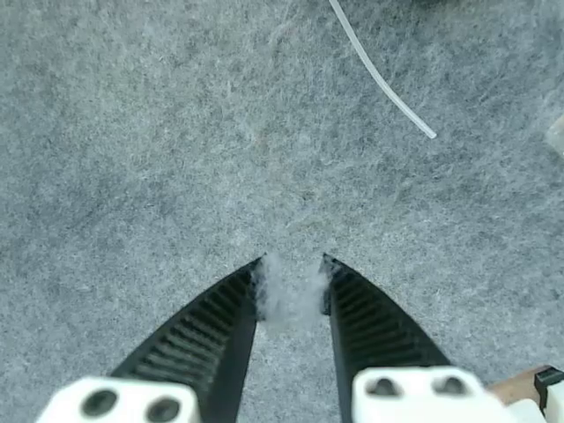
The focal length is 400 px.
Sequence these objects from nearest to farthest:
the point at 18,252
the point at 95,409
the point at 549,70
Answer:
the point at 95,409 < the point at 549,70 < the point at 18,252

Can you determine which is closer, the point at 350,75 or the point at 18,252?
the point at 350,75

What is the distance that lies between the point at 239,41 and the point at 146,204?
10.4 cm

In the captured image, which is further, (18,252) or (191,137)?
(18,252)

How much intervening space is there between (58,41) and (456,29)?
20.3cm

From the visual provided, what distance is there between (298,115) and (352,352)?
137 mm

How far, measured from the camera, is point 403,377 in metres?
0.079

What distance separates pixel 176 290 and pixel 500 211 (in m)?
0.184

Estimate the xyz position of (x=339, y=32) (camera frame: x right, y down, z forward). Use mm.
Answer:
(27, -85, 189)

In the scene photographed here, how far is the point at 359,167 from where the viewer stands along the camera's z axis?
8.01 inches

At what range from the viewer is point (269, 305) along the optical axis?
12.5 centimetres

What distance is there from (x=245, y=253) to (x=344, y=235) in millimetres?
57

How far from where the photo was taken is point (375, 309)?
0.347 ft

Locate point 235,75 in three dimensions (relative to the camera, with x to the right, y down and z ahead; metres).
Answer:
(-0.023, -0.069, 0.203)

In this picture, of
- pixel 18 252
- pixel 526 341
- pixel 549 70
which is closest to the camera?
pixel 549 70

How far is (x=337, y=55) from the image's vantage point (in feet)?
0.629

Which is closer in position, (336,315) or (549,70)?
(336,315)

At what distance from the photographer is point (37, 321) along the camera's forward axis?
27.0cm

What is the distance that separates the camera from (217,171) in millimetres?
218

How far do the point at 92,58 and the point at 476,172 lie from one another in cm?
20.7

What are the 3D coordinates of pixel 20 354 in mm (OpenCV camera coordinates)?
(-184, 101, 281)

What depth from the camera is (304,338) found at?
9.26 inches

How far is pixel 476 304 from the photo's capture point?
0.692 feet
